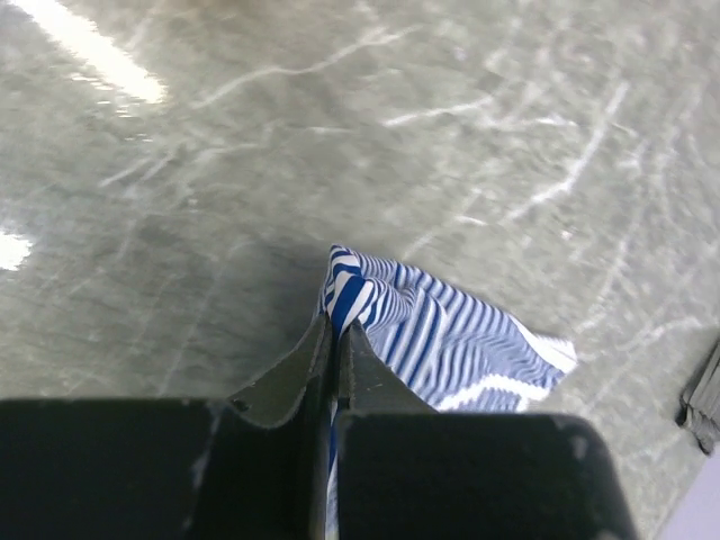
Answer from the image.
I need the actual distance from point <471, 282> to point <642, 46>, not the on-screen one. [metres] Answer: 0.23 meters
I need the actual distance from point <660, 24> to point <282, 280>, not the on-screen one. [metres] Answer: 0.36 meters
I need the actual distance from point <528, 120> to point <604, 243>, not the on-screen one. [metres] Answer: 0.16 meters
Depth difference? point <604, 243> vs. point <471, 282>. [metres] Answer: 0.07 meters
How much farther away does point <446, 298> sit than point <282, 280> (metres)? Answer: 0.06 meters
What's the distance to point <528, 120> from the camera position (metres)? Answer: 0.31 meters
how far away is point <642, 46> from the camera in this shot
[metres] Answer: 0.34 meters
